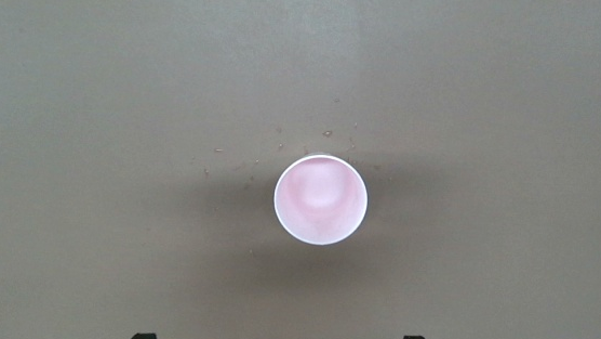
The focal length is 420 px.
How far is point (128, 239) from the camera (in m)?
0.44
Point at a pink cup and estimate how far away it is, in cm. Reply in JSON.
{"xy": [322, 200], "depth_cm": 41.5}
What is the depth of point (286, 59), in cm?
39.7
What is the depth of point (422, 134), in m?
0.41
